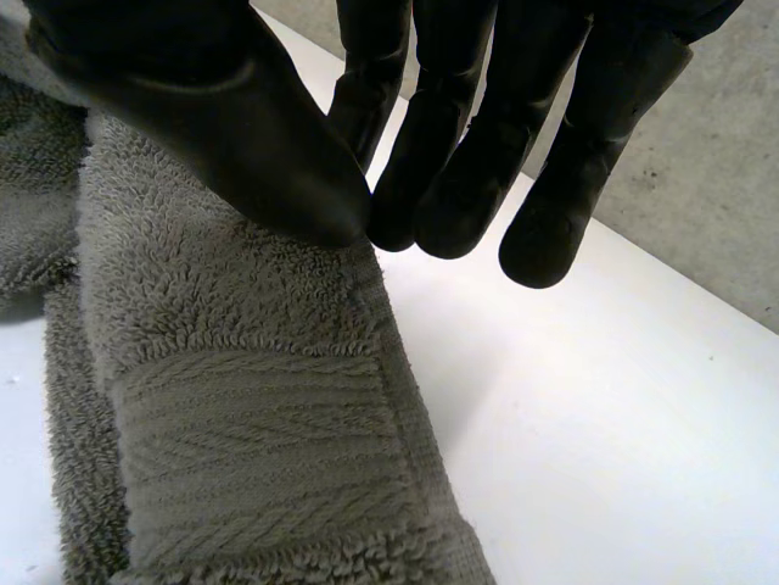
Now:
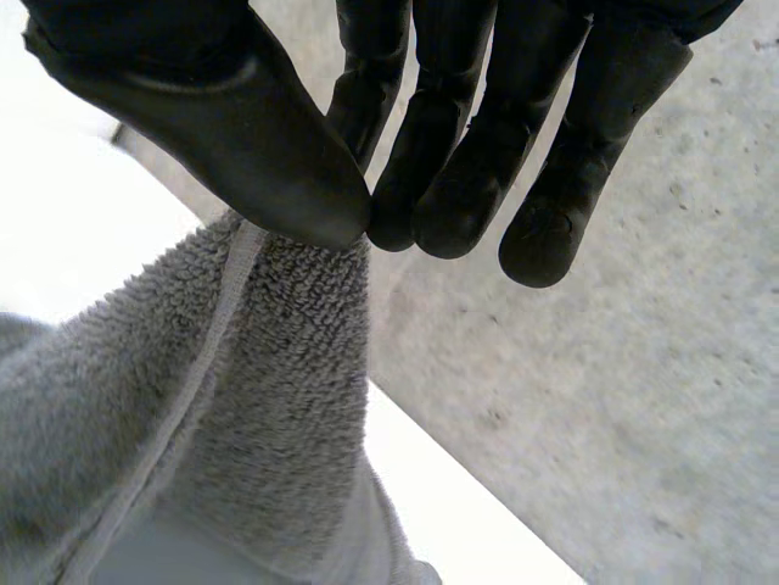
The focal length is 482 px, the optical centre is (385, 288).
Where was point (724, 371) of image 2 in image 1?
out of view
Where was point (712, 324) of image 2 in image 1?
out of view
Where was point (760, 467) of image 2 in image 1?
out of view
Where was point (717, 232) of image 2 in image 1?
out of view
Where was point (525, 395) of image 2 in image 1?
[687, 146]
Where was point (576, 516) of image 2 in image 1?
[747, 261]
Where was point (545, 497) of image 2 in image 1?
[711, 248]
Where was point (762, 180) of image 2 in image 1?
out of view
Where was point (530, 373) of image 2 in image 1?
[693, 120]
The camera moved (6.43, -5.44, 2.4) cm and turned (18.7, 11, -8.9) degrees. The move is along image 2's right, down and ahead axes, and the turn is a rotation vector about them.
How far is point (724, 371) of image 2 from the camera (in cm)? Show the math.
In image 1: out of view, so can't triangulate
Estimated depth ≈ 49.3 cm
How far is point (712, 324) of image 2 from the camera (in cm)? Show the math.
In image 1: out of view, so can't triangulate
Estimated depth ≈ 49.9 cm
